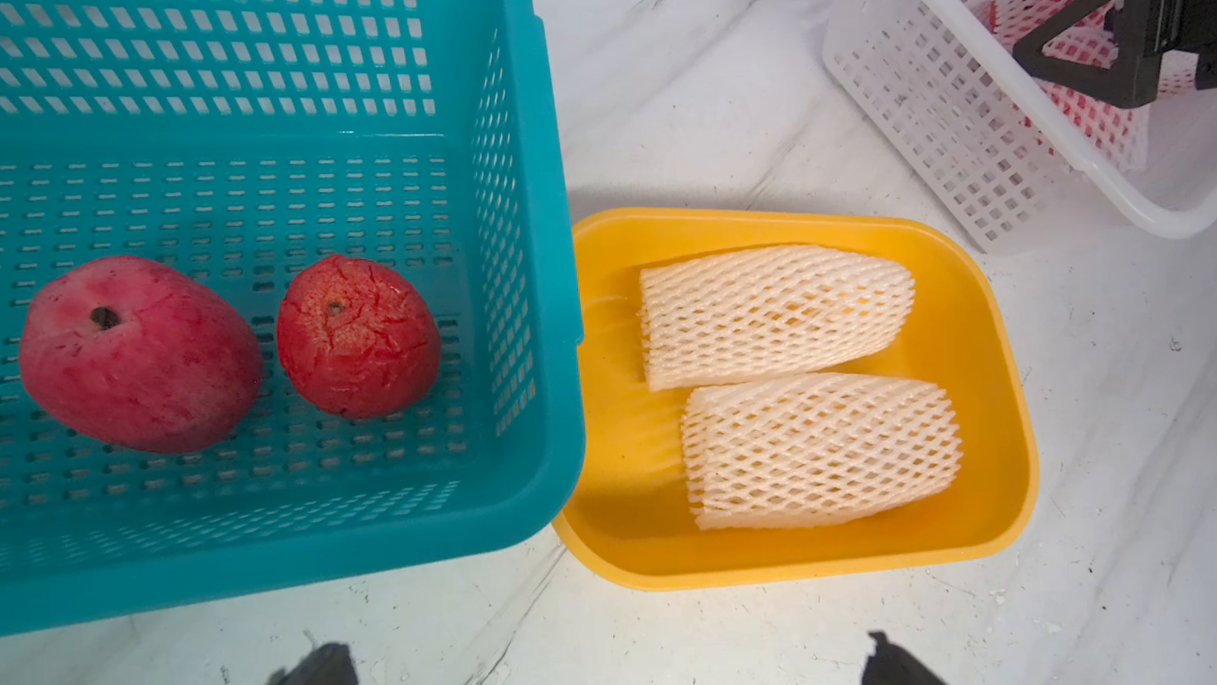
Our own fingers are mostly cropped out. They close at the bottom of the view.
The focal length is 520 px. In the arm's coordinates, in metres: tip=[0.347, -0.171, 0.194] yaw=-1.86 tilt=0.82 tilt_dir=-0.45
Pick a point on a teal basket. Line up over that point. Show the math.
Teal basket: at (226, 105)
Going straight down, the gripper lands at: (560, 614)
Offset right in the image ≈ -0.189 m
Offset up in the image ≈ 0.239 m
Image right, in the arm's axes = (cos(yaw), sin(yaw)) = (cos(-1.86), sin(-1.86)) = (-0.285, -0.958)
Image up, in the arm's axes = (-sin(yaw), cos(yaw)) = (0.958, -0.285)
Move = offset right × image right + offset up × image up = -0.189 × (-0.285, -0.958) + 0.239 × (0.958, -0.285) = (0.283, 0.113) m
New position = tip + move = (0.347, -0.171) + (0.283, 0.113) = (0.630, -0.058) m
Length of the move = √(0.283² + 0.113²) = 0.305 m
Lined up to begin with (within 0.02 m)? 0.305 ≥ 0.02, so no
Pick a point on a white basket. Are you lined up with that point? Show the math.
White basket: at (1023, 178)
Going straight down, the gripper lands at: (560, 614)
Offset right in the image ≈ 0.262 m
Offset up in the image ≈ 0.225 m
Image right, in the arm's axes = (cos(yaw), sin(yaw)) = (cos(-1.86), sin(-1.86)) = (-0.285, -0.958)
Image up, in the arm's axes = (-sin(yaw), cos(yaw)) = (0.958, -0.285)
Move = offset right × image right + offset up × image up = 0.262 × (-0.285, -0.958) + 0.225 × (0.958, -0.285) = (0.141, -0.315) m
New position = tip + move = (0.347, -0.171) + (0.141, -0.315) = (0.488, -0.486) m
Length of the move = √(0.141² + (-0.315)²) = 0.345 m
Lined up (within 0.02 m)? 0.345 ≥ 0.02, so no
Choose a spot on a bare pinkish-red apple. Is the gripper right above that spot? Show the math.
Bare pinkish-red apple: at (139, 353)
Going straight down, the gripper lands at: (560, 614)
Offset right in the image ≈ -0.164 m
Offset up in the image ≈ 0.090 m
Image right, in the arm's axes = (cos(yaw), sin(yaw)) = (cos(-1.86), sin(-1.86)) = (-0.285, -0.958)
Image up, in the arm's axes = (-sin(yaw), cos(yaw)) = (0.958, -0.285)
Move = offset right × image right + offset up × image up = -0.164 × (-0.285, -0.958) + 0.090 × (0.958, -0.285) = (0.133, 0.131) m
New position = tip + move = (0.347, -0.171) + (0.133, 0.131) = (0.480, -0.040) m
Length of the move = √(0.133² + 0.131²) = 0.187 m
Lined up (within 0.02 m)? 0.187 ≥ 0.02, so no
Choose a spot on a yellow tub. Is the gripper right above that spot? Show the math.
Yellow tub: at (627, 528)
Going straight down, the gripper lands at: (560, 614)
Offset right in the image ≈ 0.033 m
Offset up in the image ≈ 0.039 m
Image right, in the arm's axes = (cos(yaw), sin(yaw)) = (cos(-1.86), sin(-1.86)) = (-0.285, -0.958)
Image up, in the arm's axes = (-sin(yaw), cos(yaw)) = (0.958, -0.285)
Move = offset right × image right + offset up × image up = 0.033 × (-0.285, -0.958) + 0.039 × (0.958, -0.285) = (0.028, -0.043) m
New position = tip + move = (0.347, -0.171) + (0.028, -0.043) = (0.375, -0.214) m
Length of the move = √(0.028² + (-0.043)²) = 0.051 m
Lined up (within 0.02 m)? 0.051 ≥ 0.02, so no
